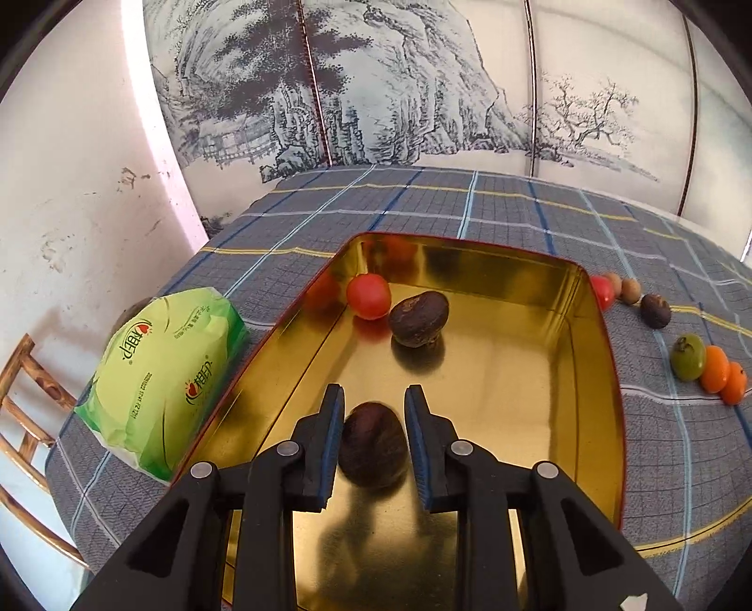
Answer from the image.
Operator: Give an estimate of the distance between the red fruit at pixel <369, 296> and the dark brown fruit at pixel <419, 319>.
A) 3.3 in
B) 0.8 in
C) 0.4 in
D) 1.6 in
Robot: D)
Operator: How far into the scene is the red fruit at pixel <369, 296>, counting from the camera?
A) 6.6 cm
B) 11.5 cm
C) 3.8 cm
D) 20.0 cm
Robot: D)
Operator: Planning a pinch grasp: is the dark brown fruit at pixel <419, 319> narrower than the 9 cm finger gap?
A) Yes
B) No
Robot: A)
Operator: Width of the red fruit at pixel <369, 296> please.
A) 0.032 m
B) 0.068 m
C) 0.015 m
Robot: A)
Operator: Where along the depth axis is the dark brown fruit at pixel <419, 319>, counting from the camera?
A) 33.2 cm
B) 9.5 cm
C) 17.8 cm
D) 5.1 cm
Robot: C)
